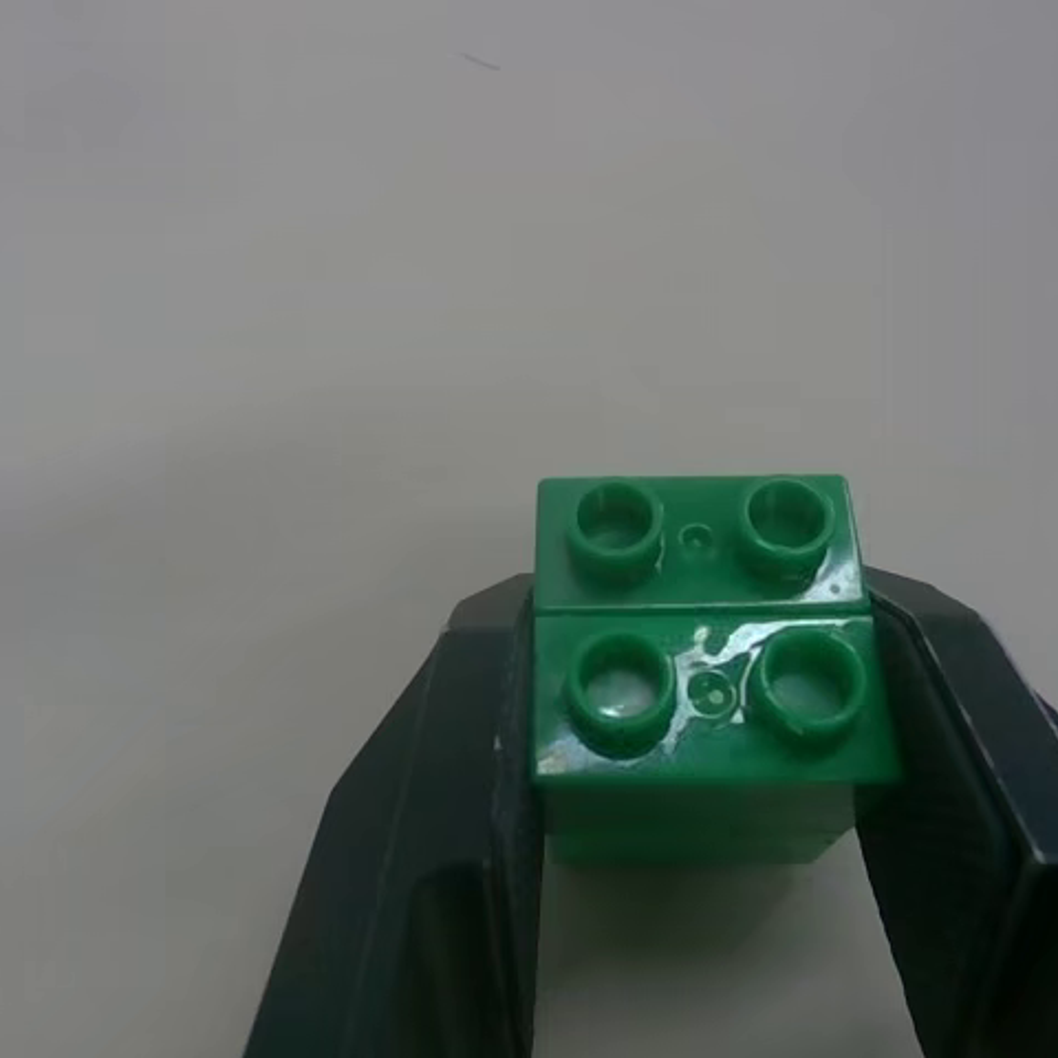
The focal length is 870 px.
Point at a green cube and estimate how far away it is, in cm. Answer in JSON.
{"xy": [713, 728], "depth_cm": 7.6}
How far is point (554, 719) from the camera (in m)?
0.08
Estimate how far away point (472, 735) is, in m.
0.07
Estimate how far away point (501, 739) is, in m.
0.07
